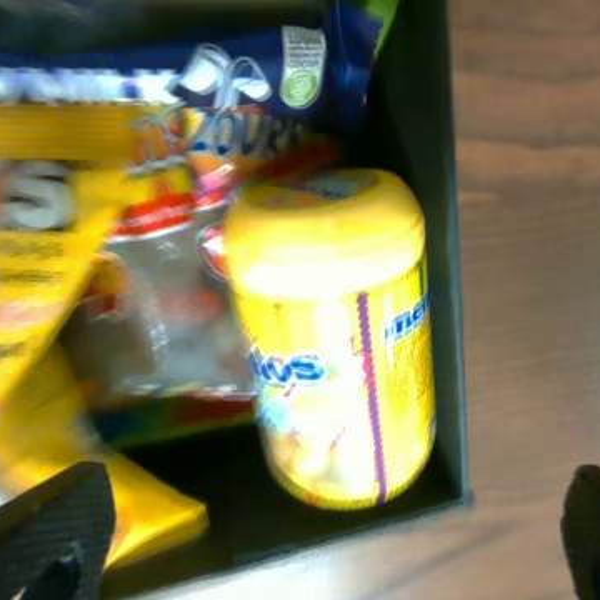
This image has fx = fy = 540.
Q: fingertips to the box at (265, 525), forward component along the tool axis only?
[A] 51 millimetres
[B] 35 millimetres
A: A
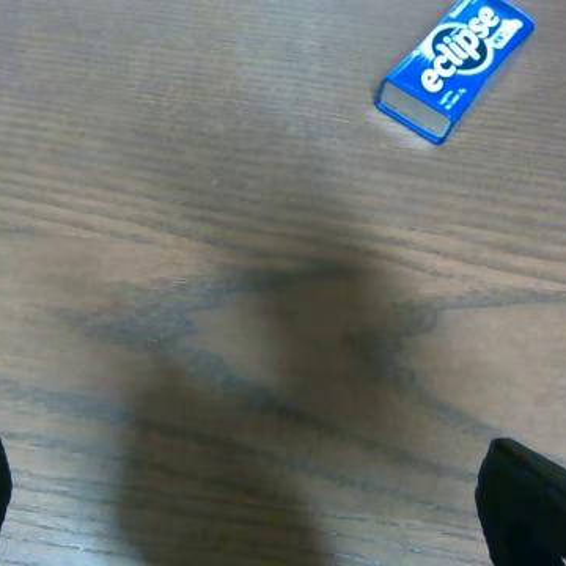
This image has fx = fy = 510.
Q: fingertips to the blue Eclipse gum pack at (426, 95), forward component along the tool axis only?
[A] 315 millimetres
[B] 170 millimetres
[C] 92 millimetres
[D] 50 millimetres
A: B
